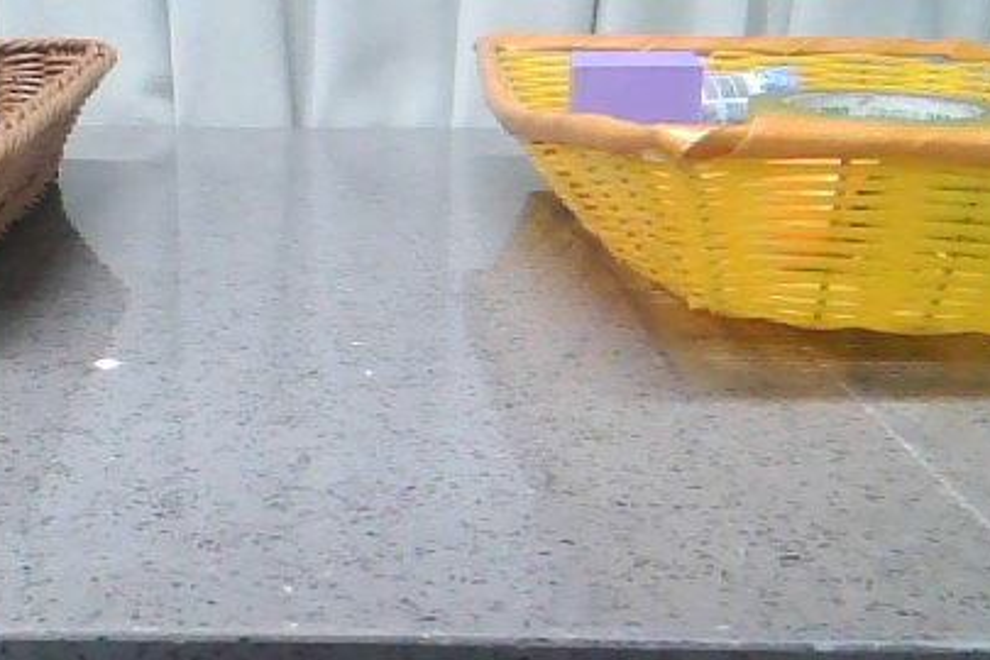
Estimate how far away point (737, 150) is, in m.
0.322
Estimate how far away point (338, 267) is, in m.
0.867
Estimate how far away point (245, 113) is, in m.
0.833
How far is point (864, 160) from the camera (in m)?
0.322
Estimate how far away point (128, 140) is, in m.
0.842
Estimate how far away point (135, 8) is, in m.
0.810
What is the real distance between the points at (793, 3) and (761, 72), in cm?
17.0
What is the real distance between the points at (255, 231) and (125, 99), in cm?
12.6
